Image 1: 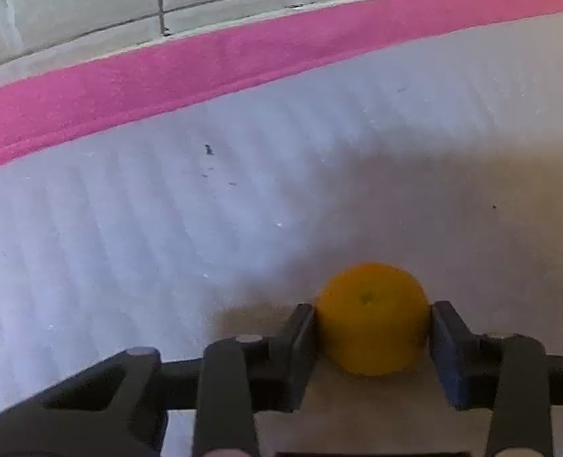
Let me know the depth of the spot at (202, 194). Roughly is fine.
19 centimetres

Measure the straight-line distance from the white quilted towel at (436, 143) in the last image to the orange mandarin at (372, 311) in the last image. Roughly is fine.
11 centimetres

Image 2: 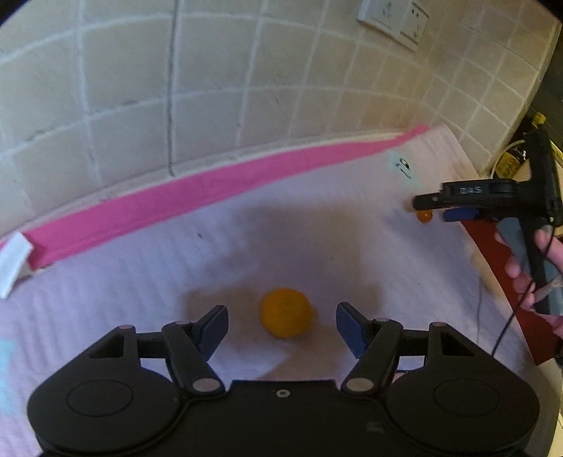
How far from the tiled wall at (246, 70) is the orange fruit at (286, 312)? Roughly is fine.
21 centimetres

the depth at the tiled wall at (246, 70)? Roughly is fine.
20 centimetres

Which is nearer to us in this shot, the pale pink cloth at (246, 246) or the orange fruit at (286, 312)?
The orange fruit

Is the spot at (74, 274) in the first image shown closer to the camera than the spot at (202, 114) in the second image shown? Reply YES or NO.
YES

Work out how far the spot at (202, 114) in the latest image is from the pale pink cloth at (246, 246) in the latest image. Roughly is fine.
13 centimetres

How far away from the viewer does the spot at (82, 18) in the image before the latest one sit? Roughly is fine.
21 centimetres

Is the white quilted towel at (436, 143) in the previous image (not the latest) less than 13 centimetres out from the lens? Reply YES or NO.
NO

